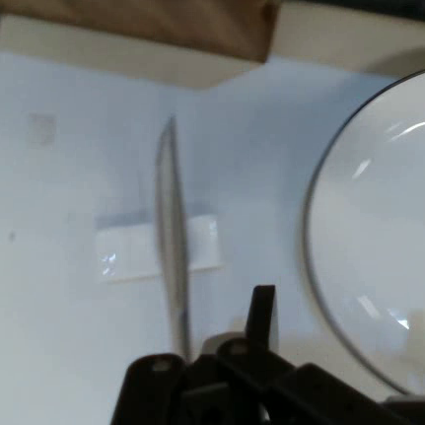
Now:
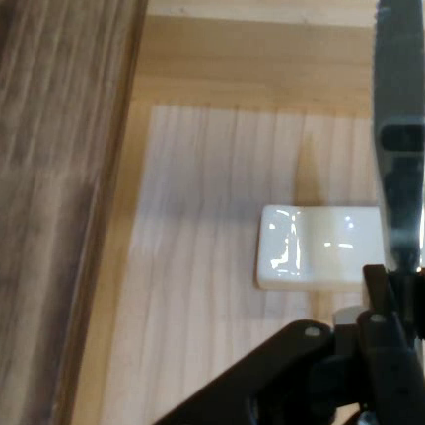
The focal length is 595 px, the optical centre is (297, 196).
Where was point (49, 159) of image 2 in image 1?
out of view
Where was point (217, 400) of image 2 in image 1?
on the gripper
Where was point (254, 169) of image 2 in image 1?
out of view
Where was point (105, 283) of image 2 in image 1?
out of view
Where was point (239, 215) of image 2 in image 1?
out of view
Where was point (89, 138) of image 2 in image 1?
out of view
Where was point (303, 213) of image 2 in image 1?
out of view
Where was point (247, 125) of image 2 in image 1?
out of view
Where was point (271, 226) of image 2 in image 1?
out of view
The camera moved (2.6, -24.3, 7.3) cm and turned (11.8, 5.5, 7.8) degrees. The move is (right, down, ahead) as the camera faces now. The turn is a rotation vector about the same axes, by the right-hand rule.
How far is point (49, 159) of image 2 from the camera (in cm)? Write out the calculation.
In image 1: out of view, so can't triangulate
Depth: about 23.2 cm
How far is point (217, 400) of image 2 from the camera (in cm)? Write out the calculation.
In image 1: it moves with the camera, so can't triangulate
Depth: about 11.0 cm
